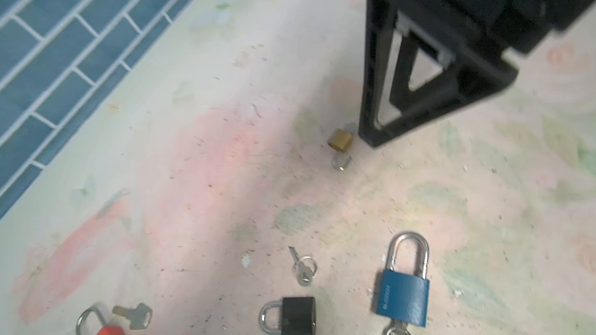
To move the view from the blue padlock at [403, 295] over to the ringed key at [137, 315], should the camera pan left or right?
Left.

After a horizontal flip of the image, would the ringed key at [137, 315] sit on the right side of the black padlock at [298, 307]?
Yes.

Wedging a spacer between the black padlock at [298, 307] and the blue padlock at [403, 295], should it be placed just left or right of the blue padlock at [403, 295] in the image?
Left.

